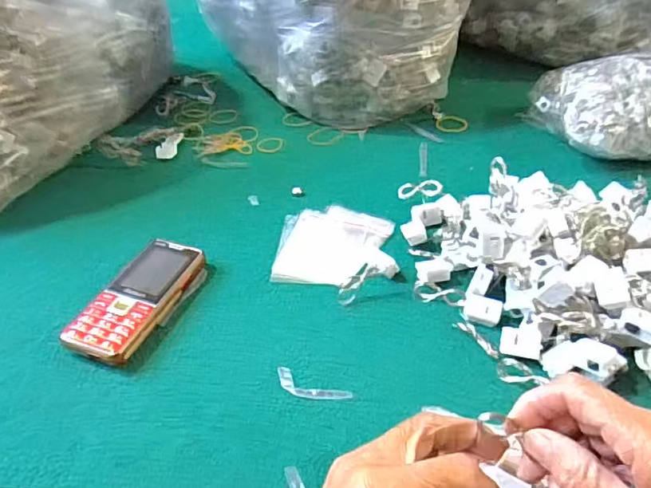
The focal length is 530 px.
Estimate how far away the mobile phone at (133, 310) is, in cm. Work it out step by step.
Edge pixels: (84, 356), (193, 247)
Actual size across the view ≈ 12.8 cm
Apparent size = √((193 − 84)² + (356 − 247)²) = 154 px
Distance from the camera = focal length × actual size / apparent size = 530 × 12.8 / 154 = 44.1 cm
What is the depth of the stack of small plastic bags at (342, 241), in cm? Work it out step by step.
Edge pixels: (272, 262), (399, 271)
Actual size across the view ≈ 11.7 cm
Apparent size = √((399 − 272)² + (271 − 262)²) = 127 px
Distance from the camera = focal length × actual size / apparent size = 530 × 11.7 / 127 = 48.8 cm
